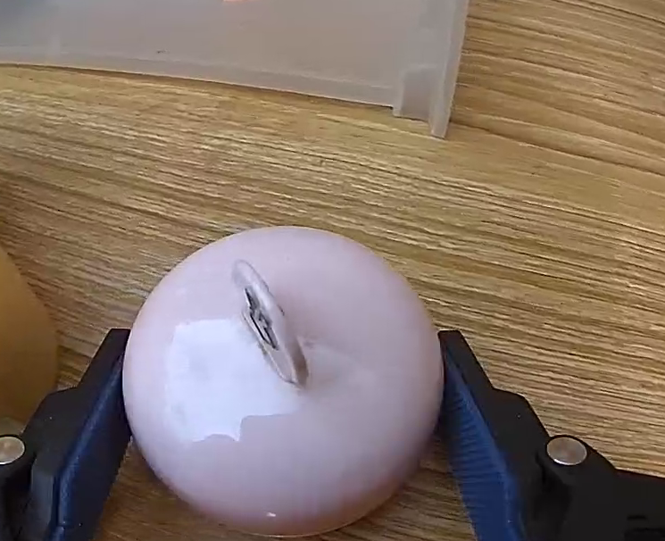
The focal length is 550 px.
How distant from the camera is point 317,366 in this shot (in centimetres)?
8.8

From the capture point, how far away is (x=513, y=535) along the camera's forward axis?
2.74 inches

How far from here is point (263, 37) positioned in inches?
6.19

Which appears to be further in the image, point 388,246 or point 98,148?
point 98,148

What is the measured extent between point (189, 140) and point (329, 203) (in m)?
0.05

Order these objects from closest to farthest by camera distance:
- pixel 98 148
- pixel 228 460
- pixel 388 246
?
pixel 228 460, pixel 388 246, pixel 98 148

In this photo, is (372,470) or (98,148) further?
(98,148)

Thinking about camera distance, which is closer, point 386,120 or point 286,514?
point 286,514

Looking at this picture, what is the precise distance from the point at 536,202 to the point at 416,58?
55mm

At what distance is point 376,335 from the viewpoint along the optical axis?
0.309 feet

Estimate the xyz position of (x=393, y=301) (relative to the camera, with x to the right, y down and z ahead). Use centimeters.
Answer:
(1.1, 0.6, 10.0)

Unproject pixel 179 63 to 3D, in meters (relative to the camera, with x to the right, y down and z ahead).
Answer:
(-0.052, -0.071, 0.177)

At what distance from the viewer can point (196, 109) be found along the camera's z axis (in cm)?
17.7

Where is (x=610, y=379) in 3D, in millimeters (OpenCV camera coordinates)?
(72, 30, 128)

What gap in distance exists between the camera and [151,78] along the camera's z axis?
0.613 ft

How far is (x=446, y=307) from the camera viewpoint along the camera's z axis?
0.460 feet

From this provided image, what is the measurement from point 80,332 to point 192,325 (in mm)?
63

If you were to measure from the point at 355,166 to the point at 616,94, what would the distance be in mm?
106

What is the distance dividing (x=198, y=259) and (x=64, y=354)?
0.06m

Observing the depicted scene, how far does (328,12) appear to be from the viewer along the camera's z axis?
142 millimetres

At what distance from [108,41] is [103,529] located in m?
0.16

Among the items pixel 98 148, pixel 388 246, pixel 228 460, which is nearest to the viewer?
pixel 228 460

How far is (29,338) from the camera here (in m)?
0.11
